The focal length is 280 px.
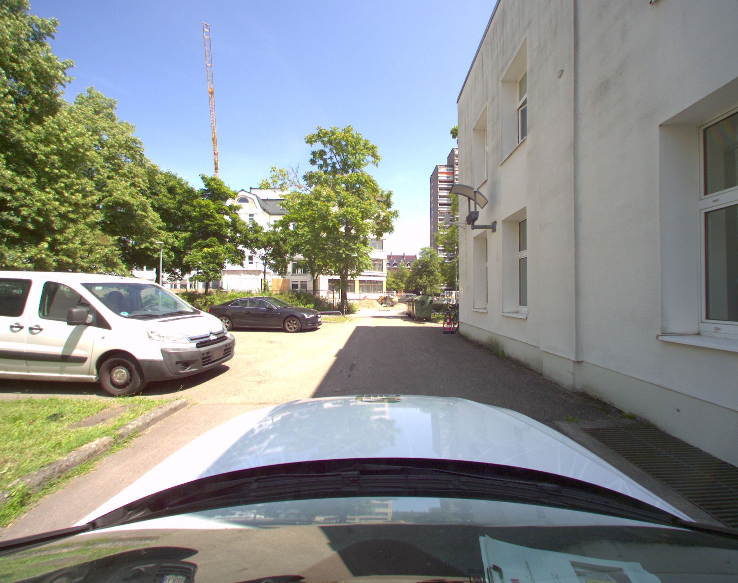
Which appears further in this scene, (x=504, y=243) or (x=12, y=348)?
(x=504, y=243)

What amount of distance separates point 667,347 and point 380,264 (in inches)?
2092

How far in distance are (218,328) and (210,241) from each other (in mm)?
16683

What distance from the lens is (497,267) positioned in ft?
22.9

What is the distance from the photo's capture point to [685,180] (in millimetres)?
3064

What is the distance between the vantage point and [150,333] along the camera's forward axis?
4261mm

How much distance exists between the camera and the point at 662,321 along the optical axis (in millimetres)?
3045

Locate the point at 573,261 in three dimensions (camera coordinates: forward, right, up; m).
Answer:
(4.20, 3.03, 0.43)

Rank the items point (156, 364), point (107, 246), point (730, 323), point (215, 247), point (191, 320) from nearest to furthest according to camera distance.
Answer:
point (730, 323) → point (156, 364) → point (191, 320) → point (107, 246) → point (215, 247)

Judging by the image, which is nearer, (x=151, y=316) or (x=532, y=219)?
(x=151, y=316)

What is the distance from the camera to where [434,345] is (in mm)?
8033

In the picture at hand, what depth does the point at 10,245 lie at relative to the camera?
30.2 ft

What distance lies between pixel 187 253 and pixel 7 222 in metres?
11.6

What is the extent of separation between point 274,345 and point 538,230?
728 centimetres

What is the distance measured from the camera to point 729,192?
2701 millimetres

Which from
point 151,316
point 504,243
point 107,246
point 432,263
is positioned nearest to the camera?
point 151,316

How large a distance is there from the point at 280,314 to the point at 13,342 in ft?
22.1

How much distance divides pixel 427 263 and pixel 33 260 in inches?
2333

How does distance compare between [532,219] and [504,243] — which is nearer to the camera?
[532,219]

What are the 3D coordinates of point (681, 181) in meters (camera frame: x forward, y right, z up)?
(3.07, 3.42, 1.19)

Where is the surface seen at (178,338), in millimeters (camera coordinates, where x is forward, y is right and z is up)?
(4525, -3204, -777)

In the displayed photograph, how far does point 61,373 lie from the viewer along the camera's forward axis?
4.25m

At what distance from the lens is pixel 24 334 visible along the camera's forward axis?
4.24m
